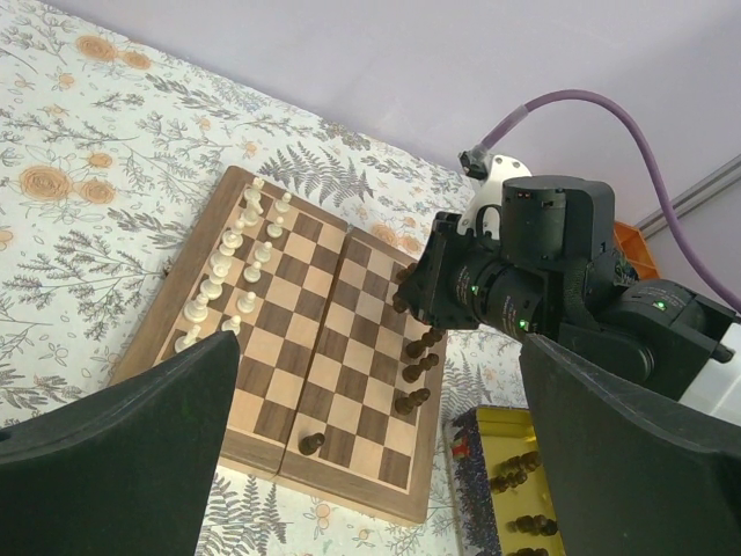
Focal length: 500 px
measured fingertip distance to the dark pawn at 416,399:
0.328 meters
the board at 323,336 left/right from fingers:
0.062 meters to the left
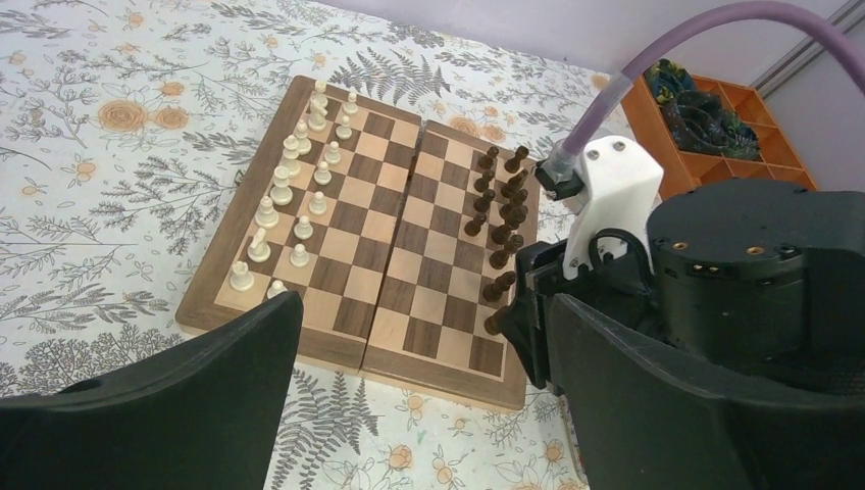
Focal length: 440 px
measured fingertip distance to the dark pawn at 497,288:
0.254 meters
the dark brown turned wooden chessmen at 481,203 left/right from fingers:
0.050 meters to the right
